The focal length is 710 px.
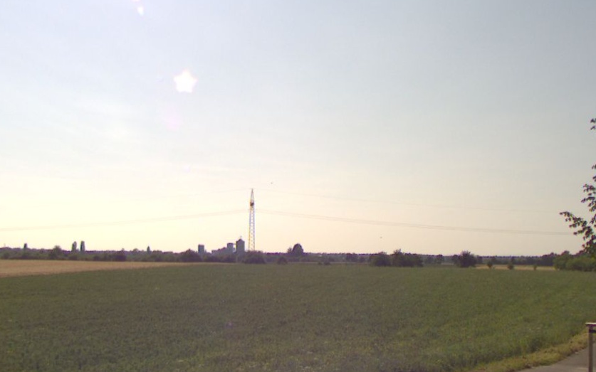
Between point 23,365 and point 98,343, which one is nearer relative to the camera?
point 23,365

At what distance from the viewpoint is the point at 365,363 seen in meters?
21.3

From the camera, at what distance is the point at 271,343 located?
84.8 ft

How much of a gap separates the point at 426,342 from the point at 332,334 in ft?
12.6

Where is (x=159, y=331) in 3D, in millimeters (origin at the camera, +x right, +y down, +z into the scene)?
(-5748, 5777, 28396)

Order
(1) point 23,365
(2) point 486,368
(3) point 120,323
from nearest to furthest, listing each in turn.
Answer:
1. (1) point 23,365
2. (2) point 486,368
3. (3) point 120,323

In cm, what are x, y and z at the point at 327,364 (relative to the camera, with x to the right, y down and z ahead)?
(88, 529, 2157)

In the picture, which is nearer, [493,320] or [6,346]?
[6,346]

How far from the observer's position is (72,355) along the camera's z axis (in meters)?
20.7

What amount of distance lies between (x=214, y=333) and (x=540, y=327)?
1625 centimetres

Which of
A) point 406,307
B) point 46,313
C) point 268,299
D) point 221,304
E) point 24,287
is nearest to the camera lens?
point 46,313

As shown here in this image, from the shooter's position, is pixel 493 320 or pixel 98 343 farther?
pixel 493 320

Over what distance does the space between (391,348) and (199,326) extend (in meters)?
9.57

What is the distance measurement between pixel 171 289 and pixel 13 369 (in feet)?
157

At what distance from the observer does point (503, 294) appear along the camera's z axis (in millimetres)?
63372

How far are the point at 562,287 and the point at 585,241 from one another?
65616 millimetres

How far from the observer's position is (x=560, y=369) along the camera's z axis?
2446cm

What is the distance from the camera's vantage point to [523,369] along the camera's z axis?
2395cm

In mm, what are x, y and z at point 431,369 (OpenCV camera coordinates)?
(4129, 5512, 22177)

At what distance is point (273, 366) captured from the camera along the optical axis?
20.7 m

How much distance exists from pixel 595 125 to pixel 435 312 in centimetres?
2974

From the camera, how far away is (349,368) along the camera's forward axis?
67.0ft

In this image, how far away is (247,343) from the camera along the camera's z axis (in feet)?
80.7
